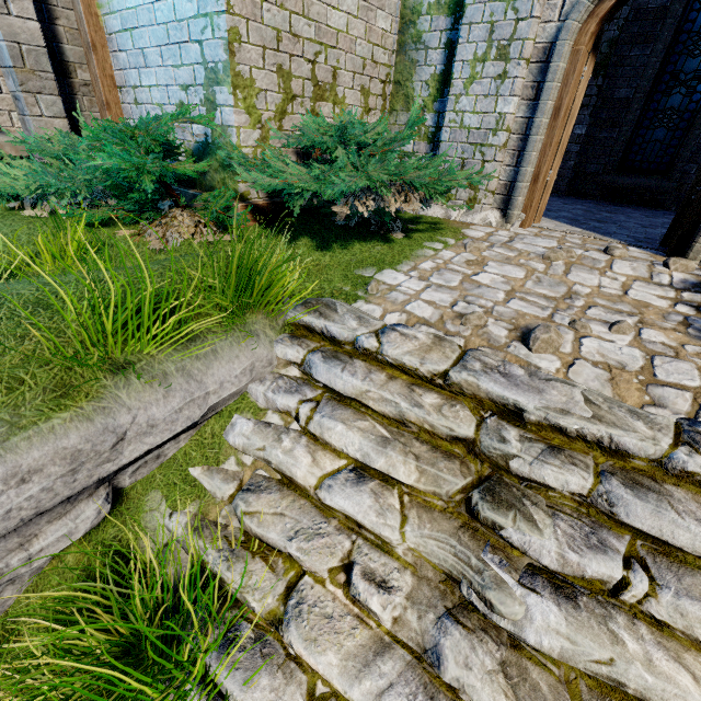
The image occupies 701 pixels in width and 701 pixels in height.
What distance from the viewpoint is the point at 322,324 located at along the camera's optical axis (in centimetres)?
299

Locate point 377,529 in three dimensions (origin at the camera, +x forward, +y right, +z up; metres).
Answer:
(2.13, 0.16, -1.09)

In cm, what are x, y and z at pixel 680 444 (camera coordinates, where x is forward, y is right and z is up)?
(205, 193, -55)

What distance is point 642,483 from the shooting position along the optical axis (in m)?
2.01

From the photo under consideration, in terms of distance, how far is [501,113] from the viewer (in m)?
4.64

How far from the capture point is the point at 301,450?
8.39 ft

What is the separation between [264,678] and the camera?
190cm

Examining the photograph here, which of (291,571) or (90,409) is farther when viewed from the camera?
(291,571)

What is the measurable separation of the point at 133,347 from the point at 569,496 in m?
2.83

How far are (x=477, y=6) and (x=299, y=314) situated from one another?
4.66 meters

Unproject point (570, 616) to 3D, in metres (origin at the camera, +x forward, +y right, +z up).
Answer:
(1.75, 1.10, -1.33)

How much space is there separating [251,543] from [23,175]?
179 inches

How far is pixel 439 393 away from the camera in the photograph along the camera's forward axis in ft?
8.48

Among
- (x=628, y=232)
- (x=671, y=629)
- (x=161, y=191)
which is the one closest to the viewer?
(x=671, y=629)

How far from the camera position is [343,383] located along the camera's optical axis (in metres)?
2.67

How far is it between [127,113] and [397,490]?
6399 mm

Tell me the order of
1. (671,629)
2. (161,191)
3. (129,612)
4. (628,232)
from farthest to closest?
(628,232)
(161,191)
(129,612)
(671,629)

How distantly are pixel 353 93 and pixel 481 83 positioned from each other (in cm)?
176

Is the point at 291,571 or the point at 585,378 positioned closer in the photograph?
the point at 291,571

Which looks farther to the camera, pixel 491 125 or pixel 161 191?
pixel 491 125

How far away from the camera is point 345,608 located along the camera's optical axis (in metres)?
2.07

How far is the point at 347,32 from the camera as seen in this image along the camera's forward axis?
4.61m

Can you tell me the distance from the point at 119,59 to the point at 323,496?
20.7 feet
